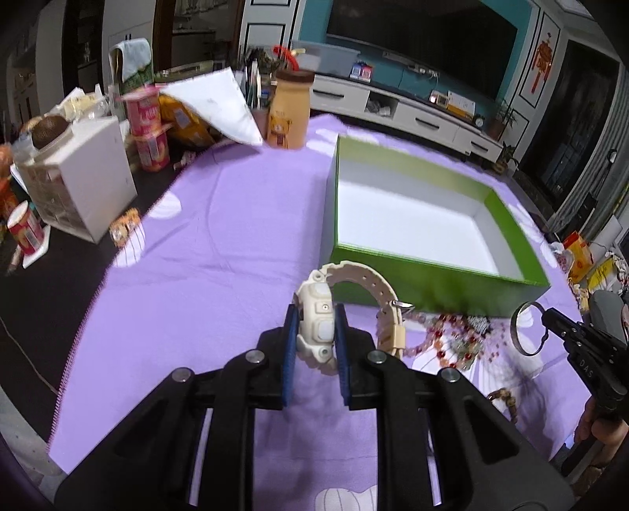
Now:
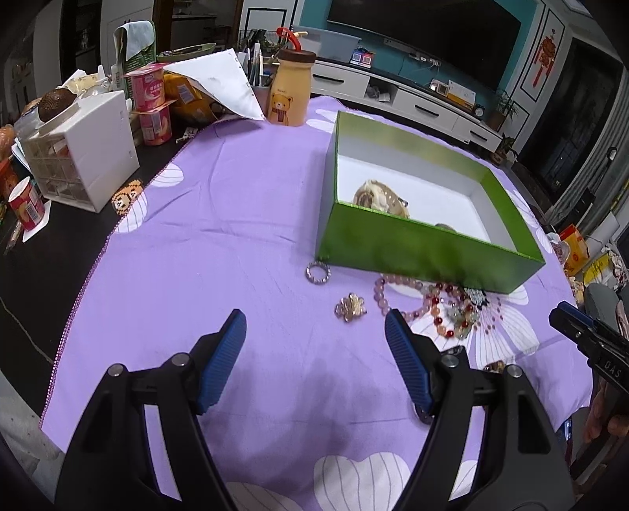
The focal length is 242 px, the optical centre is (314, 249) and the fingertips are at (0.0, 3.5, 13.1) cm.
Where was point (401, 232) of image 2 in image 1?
[406, 268]
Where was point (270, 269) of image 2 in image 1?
[269, 307]
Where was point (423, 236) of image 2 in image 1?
[427, 272]
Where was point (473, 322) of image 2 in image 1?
[476, 352]
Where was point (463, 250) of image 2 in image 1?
[468, 283]
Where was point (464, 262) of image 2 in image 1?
[468, 293]
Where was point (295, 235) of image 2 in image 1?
[295, 271]
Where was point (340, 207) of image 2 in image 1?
[341, 251]
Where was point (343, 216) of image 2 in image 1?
[345, 257]
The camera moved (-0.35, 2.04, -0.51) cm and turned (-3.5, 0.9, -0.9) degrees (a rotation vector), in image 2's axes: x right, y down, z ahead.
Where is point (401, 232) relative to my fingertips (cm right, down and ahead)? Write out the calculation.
In image 1: (406, 268)
Lens distortion: too large to triangulate
Depth ≈ 18.2 cm
Right of the camera ≈ 6.9 cm
Down from the camera ≈ -1.3 cm
From the fingertips = (right, down, depth) − fingertips = (6.9, -1.3, 18.2) − (0.0, 3.5, 13.1) = (6.9, -4.8, 5.1) cm
Between the fingers? no
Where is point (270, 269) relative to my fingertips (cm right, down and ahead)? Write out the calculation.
In image 1: (269, 307)
Lens distortion: too large to triangulate
Depth ≈ 20.9 cm
Right of the camera = (x − centre x) × depth / focal length = (270 − 314) × 20.9 / 242 = -3.8 cm
Down from the camera = (y − centre y) × depth / focal length = (269 − 249) × 20.9 / 242 = 1.7 cm
From the fingertips = (right, down, depth) − fingertips = (-3.8, 1.7, 20.9) − (0.0, 3.5, 13.1) = (-3.8, -1.8, 7.8) cm
Between the fingers? no
